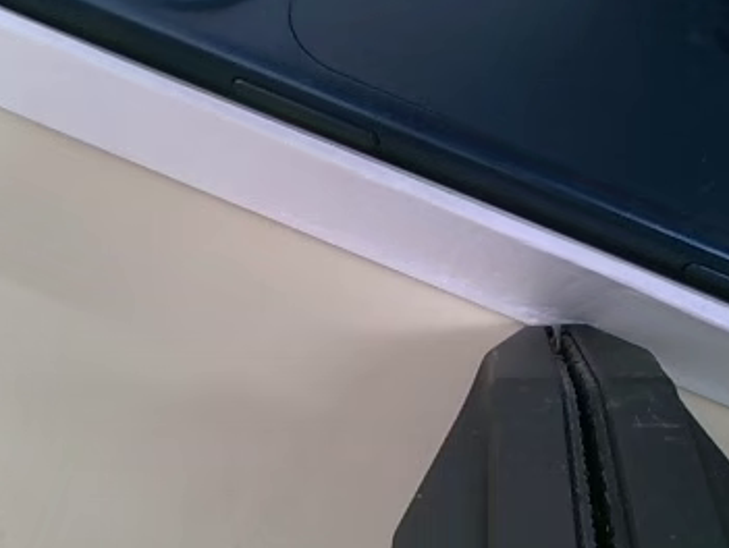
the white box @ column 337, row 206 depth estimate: 0.096 metres
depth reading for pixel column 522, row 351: 0.080 metres
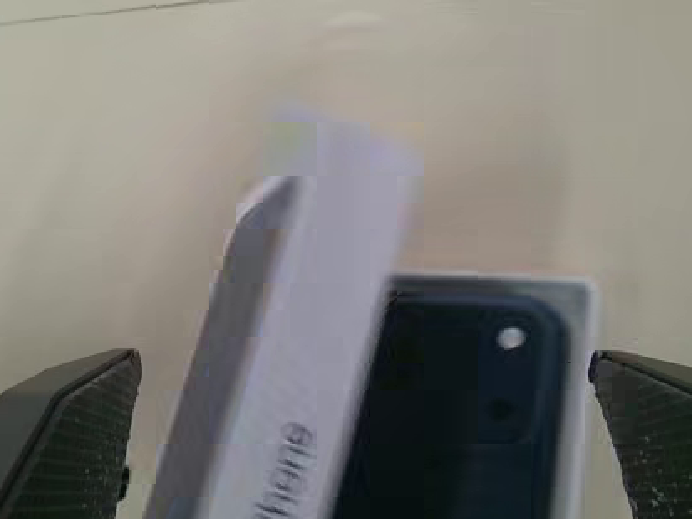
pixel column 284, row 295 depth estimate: 0.125 metres
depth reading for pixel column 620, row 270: 0.199 metres
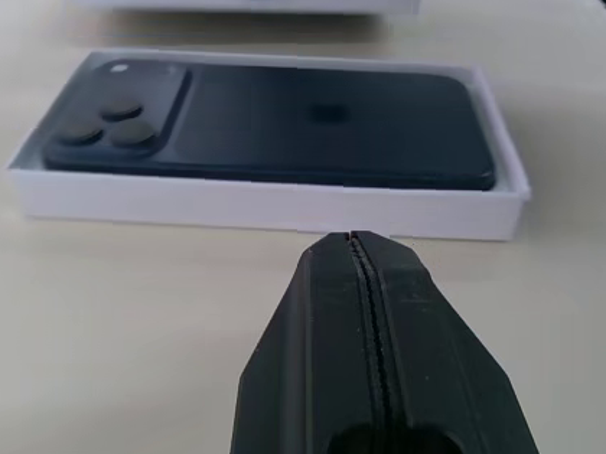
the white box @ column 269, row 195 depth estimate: 0.187 metres
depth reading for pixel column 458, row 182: 0.190 metres
